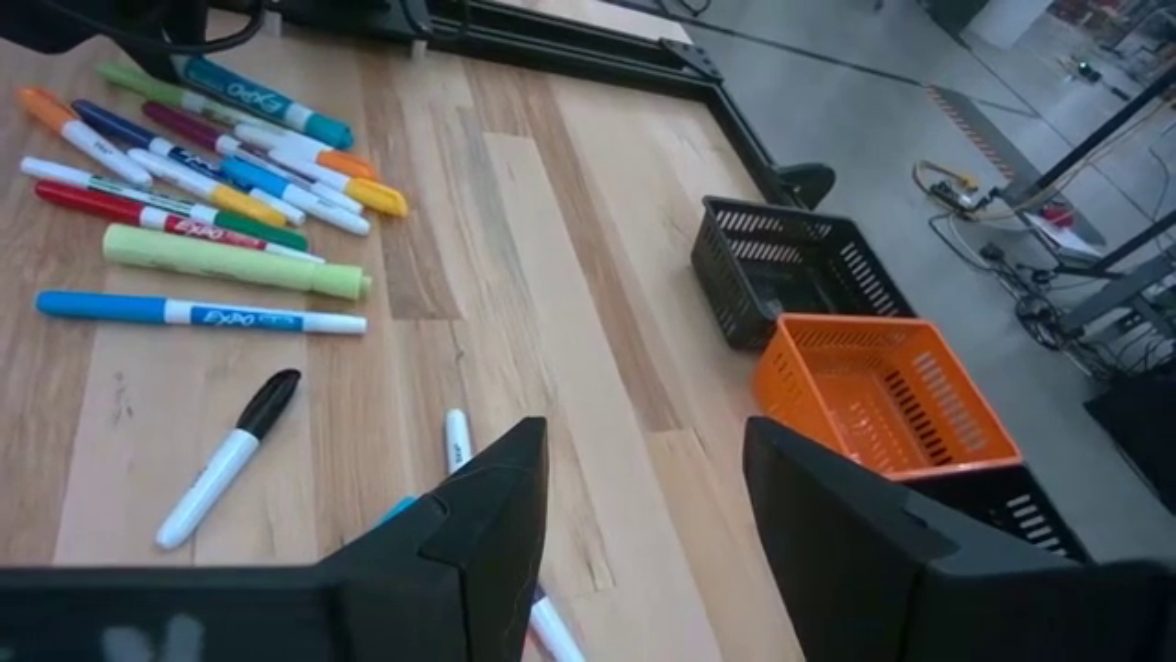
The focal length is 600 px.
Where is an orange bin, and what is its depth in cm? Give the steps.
Pixel: (864, 383)
Opposite edges: (753, 393), (983, 401)
Apparent span = √((983 − 753)² + (401 − 393)²) = 230 px
Physical span ≈ 15.7 cm
Distance from the camera = focal length × physical span ÷ apparent span = 600 × 15.7 ÷ 230 = 41.0 cm
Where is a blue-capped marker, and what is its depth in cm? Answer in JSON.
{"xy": [59, 302], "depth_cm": 26.2}
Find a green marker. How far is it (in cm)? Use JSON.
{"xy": [136, 247], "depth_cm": 29.0}
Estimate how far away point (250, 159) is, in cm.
35.8
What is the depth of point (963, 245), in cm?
276.1
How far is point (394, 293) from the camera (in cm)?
34.5
